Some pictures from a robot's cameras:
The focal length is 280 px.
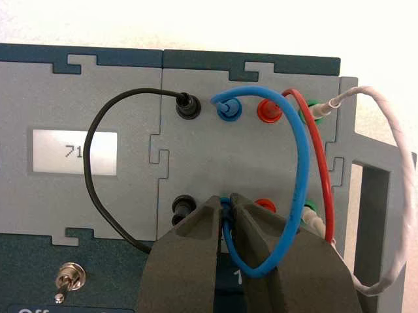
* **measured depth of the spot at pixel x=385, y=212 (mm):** 160
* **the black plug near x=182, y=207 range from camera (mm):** 157
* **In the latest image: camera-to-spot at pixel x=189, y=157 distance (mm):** 158
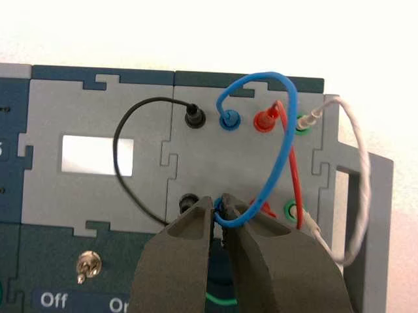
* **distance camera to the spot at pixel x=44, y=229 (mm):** 185
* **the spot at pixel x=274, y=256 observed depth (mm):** 77
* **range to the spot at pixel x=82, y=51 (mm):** 241
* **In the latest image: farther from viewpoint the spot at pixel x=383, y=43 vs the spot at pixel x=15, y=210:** spot at pixel x=383, y=43
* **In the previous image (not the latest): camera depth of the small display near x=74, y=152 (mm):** 159
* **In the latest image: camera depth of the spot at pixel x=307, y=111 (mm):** 185
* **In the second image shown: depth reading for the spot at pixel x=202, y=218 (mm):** 105
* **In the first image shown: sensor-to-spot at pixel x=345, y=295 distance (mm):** 70
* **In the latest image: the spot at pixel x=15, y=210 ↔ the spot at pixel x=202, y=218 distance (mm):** 153
